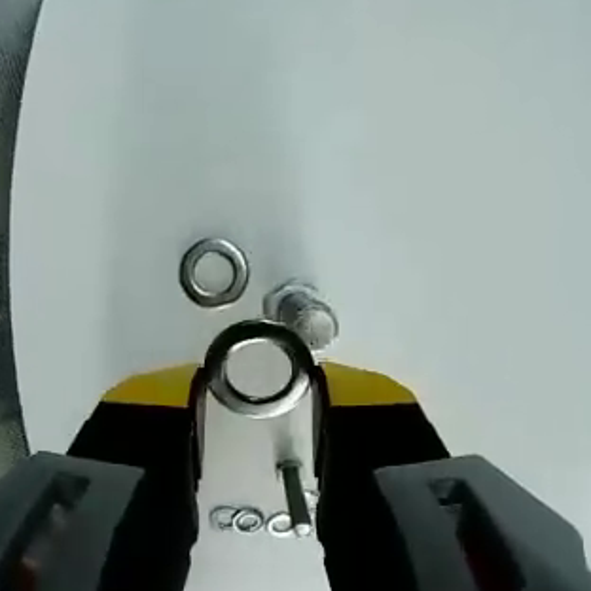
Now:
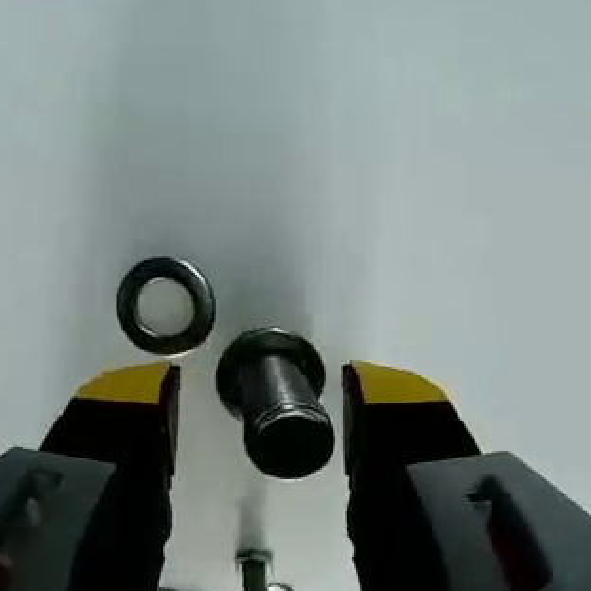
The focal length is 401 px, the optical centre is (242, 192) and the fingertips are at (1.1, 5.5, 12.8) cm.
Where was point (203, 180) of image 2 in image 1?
[232, 183]
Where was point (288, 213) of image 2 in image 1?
[294, 200]
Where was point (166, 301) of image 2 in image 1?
[214, 269]
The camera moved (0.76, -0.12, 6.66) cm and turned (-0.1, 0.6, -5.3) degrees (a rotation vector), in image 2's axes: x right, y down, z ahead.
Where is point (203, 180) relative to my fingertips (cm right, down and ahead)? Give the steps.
In image 1: (232, 183)
Lens distortion: small
With the camera's turn undone = (232, 183) rotated by (0.1, -0.6, 5.3) degrees = (229, 181)
Shift in x = 229 - 203 = 26 px
Pixels from centre = 229 - 242 = -13 px
Depth = (focal length * move right - pixels from centre * move ahead) / shift = (401 * 0.76 - (-13) * 6.66) / 26 = (304.76 - (-86.58)) / 26 = 391.34 / 26 = 15.1 cm
Right of the camera = (x - centre x) * depth / focal length = (203 - 242) * 15.1 / 401 = -1.5 cm
Down from the camera = (y - centre y) * depth / focal length = (180 - 192) * 15.1 / 401 = -0.5 cm
From the fingertips = (right, down, depth) - fingertips = (-1.5, -0.5, 15.1) - (1.1, 5.5, 12.8) = (-2.6, -6.0, 2.3) cm
Between the fingers? no
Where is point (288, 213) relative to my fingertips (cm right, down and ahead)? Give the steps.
In image 1: (294, 200)
Lens distortion: small
With the camera's turn undone = (294, 200) rotated by (0.1, -0.6, 5.3) degrees = (289, 204)
Shift in y = 204 - 213 = -9 px, too small to triangulate
Estimated depth: about 15.1 cm
Right of the camera = (x - centre x) * depth / focal length = (288 - 242) * 15.1 / 401 = 1.7 cm
Down from the camera = (y - centre y) * depth / focal length = (213 - 192) * 15.1 / 401 = 0.8 cm
From the fingertips = (right, down, depth) - fingertips = (1.7, 0.8, 15.1) - (1.1, 5.5, 12.8) = (0.6, -4.7, 2.3) cm
Between the fingers? no
